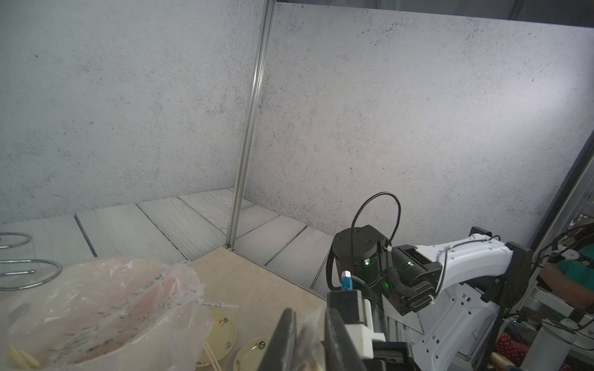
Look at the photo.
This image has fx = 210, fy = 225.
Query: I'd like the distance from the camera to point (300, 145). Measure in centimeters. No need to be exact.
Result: 79 centimeters
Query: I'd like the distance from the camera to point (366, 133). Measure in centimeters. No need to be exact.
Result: 70 centimeters
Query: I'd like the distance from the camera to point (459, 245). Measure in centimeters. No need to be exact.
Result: 36 centimeters
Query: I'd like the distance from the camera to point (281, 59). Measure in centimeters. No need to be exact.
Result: 75 centimeters
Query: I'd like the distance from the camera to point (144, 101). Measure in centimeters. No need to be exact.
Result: 49 centimeters
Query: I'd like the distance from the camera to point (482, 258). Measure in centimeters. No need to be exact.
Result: 34 centimeters
